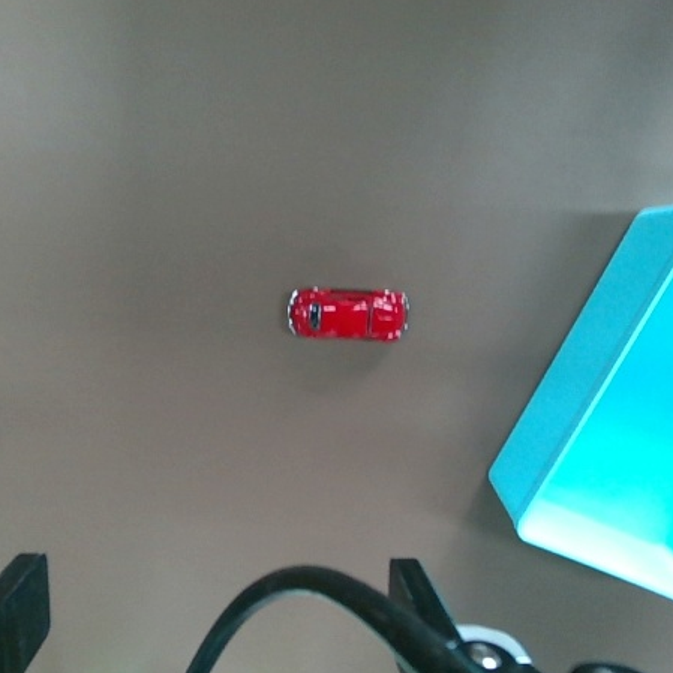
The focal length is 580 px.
The real-world width of the red beetle toy at (320,311) is close to 4 centimeters.
At full length, the red beetle toy at (320,311) measures close to 10 centimeters.
Relative to the camera, the blue box at (615,466) sits at a depth of 53 centimeters.
The distance between the lens and the red beetle toy at (320,311) is 47 centimeters.
